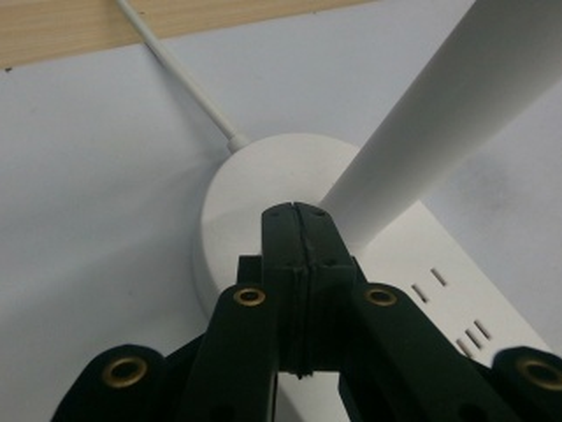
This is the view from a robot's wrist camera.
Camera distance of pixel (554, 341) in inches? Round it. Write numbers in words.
eight inches

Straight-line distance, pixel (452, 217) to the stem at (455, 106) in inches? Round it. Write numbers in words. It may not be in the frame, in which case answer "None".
six inches

